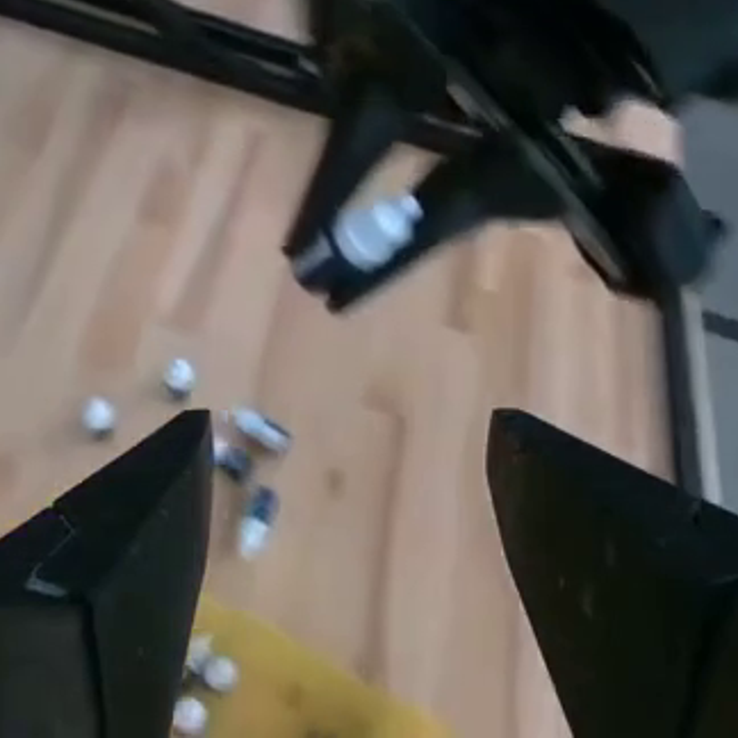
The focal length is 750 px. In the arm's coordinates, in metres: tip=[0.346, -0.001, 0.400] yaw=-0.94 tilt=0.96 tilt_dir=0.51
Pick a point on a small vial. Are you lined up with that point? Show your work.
Small vial: at (251, 536)
Where the gripper would land if lowered straight down: (190, 723)
Error right in the image ≈ 0.031 m
Error up in the image ≈ 0.112 m
Image right, in the arm's axes = (cos(yaw), sin(yaw)) = (cos(-0.94), sin(-0.94)) = (0.590, -0.808)
Image up, in the arm's axes = (-sin(yaw), cos(yaw)) = (0.808, 0.590)
Move = error right * image right + error up * image up = 0.031 * (0.590, -0.808) + 0.112 * (0.808, 0.590) = (0.109, 0.041) m
Goal = tip + move = (0.346, -0.001) + (0.109, 0.041) = (0.455, 0.040) m
Length of the move = sqrt(0.109^2 + 0.041^2) = 0.116 m
Lined up (within 0.02 m)? 0.116 >= 0.02, so no
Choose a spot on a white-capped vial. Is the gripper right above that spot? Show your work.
White-capped vial: at (181, 372)
Where the gripper would land if lowered straight down: (190, 723)
Error right in the image ≈ -0.027 m
Error up in the image ≈ 0.215 m
Image right, in the arm's axes = (cos(yaw), sin(yaw)) = (cos(-0.94), sin(-0.94)) = (0.590, -0.808)
Image up, in the arm's axes = (-sin(yaw), cos(yaw)) = (0.808, 0.590)
Move = error right * image right + error up * image up = -0.027 * (0.590, -0.808) + 0.215 * (0.808, 0.590) = (0.158, 0.149) m
Goal = tip + move = (0.346, -0.001) + (0.158, 0.149) = (0.504, 0.148) m
Length of the move = sqrt(0.158^2 + 0.149^2) = 0.217 m
Lined up (within 0.02 m)? 0.217 >= 0.02, so no
